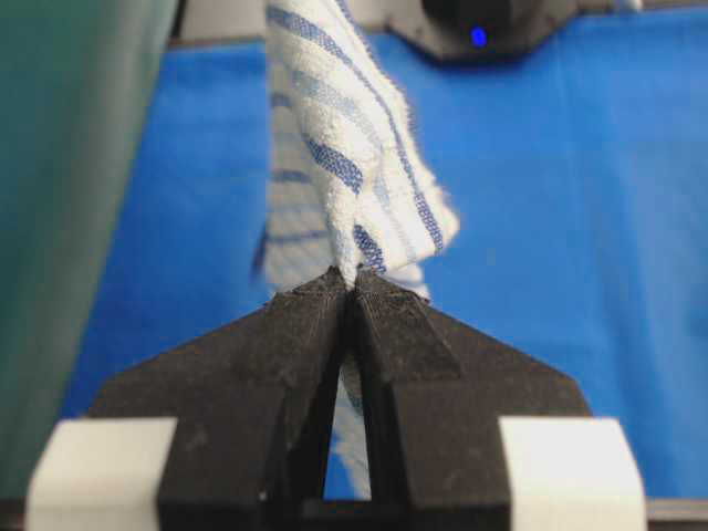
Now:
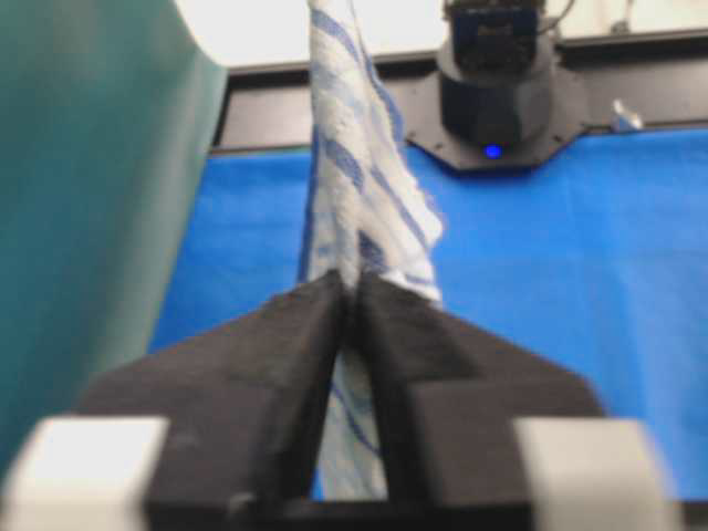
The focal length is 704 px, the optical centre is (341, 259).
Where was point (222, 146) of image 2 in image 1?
[182, 38]
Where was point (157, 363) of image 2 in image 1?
on the gripper
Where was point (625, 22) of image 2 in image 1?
out of view
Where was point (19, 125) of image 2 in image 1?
out of view
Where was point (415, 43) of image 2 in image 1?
out of view
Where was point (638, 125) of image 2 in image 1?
[638, 6]
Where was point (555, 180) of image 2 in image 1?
[547, 68]
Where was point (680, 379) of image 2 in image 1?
[680, 280]
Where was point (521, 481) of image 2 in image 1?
on the gripper
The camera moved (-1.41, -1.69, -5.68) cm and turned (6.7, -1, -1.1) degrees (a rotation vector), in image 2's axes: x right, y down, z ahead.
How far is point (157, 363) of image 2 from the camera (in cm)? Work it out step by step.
Match in image 1: it moves with the camera, so can't triangulate
Depth by eye ≈ 10.1 cm
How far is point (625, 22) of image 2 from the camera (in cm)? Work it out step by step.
Match in image 1: out of view, so can't triangulate
Depth by eye ≈ 96.1 cm
